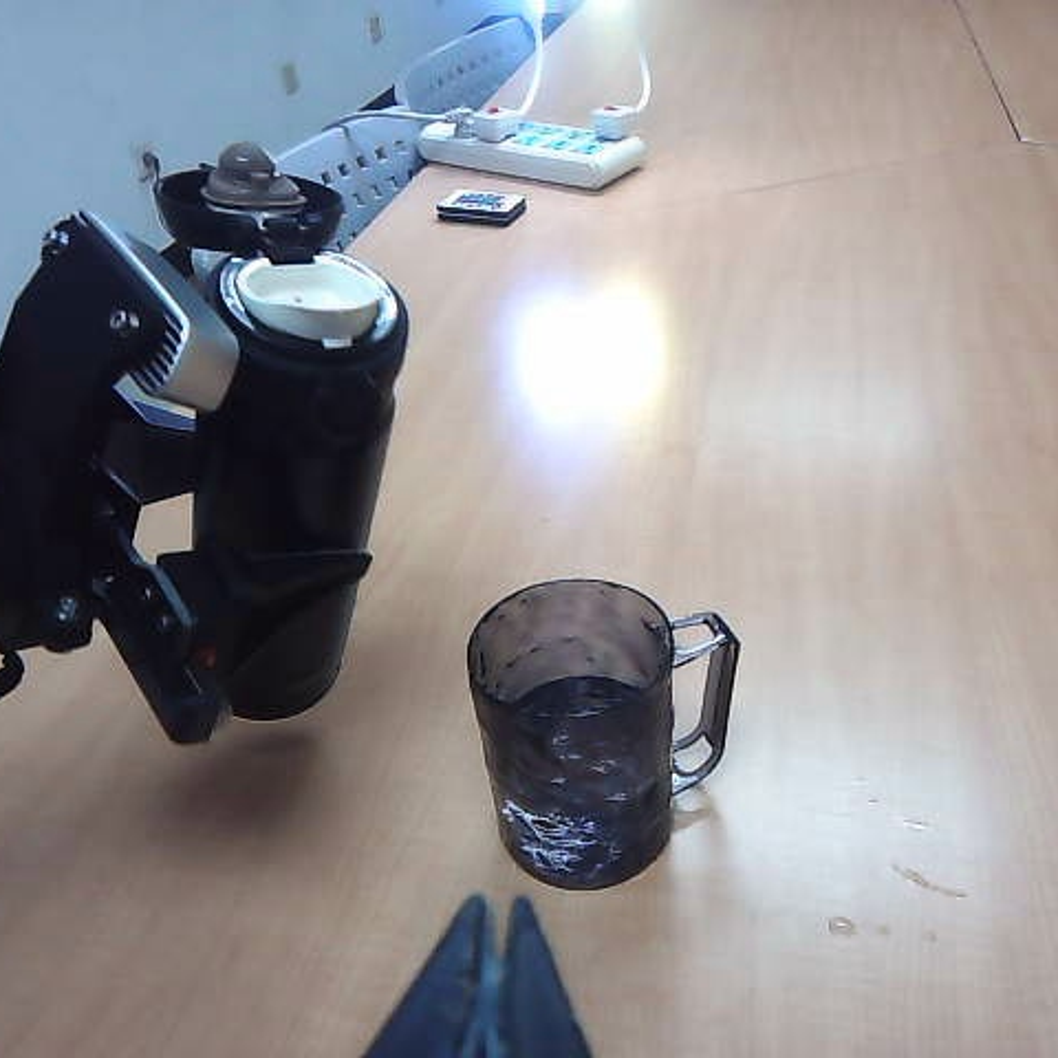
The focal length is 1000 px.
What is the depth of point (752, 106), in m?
1.36
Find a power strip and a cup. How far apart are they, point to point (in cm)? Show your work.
Power strip: pixel (525, 142), depth ≈ 117.9 cm
Cup: pixel (583, 761), depth ≈ 36.1 cm
Difference across the image ≈ 54.1 cm
Depth difference = 117.9 − 36.1 = 81.8 cm
Straight-line distance = √(difference across the image² + depth difference²) = √(54.1² + 81.8²) = 98.1 cm
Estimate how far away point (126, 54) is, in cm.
283.2
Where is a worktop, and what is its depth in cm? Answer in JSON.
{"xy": [1008, 549], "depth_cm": 55.1}
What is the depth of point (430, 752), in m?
0.46
